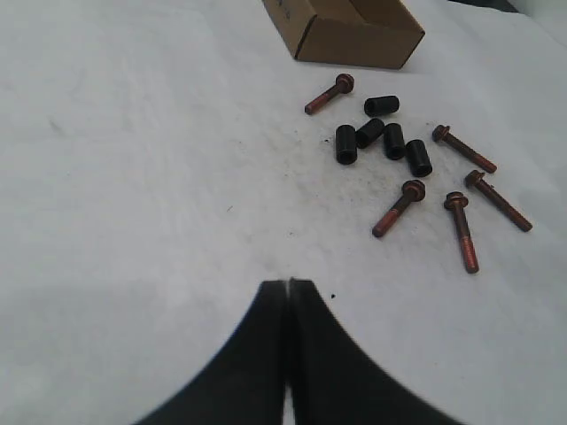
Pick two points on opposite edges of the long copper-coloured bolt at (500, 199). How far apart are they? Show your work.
True size ~ 7.7 cm
Opposite edges: (468, 174), (532, 224)
Size in pixels = sqrt((532 - 468)**2 + (224 - 174)**2) = 81 px
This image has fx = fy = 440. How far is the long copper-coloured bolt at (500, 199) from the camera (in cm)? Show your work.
Depth = focal length * true size / size in pixels = 440 * 7.7 / 81 = 41.8 cm
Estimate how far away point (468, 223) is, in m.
0.376
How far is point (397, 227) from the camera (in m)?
0.340
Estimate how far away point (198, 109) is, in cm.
33.8
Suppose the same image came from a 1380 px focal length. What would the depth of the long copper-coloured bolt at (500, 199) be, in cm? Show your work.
Depth = focal length * true size / size in pixels = 1380 * 7.7 / 81 = 131.2 cm
